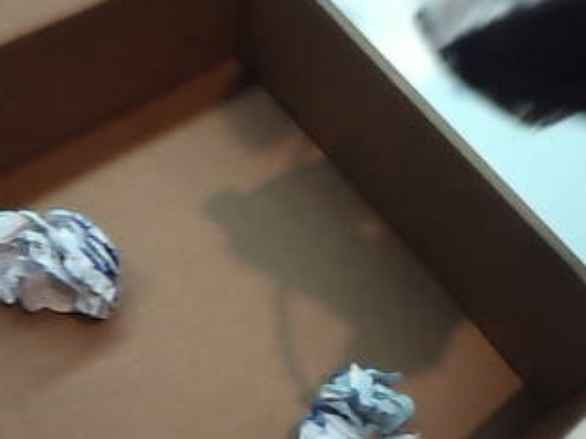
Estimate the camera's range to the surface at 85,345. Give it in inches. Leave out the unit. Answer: 11.2
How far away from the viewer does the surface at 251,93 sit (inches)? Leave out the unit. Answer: 13.6
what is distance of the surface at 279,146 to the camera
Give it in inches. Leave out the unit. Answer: 13.2
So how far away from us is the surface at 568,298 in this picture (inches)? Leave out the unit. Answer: 10.5
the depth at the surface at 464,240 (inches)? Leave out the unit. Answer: 11.6
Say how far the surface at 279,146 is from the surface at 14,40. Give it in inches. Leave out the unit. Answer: 4.4
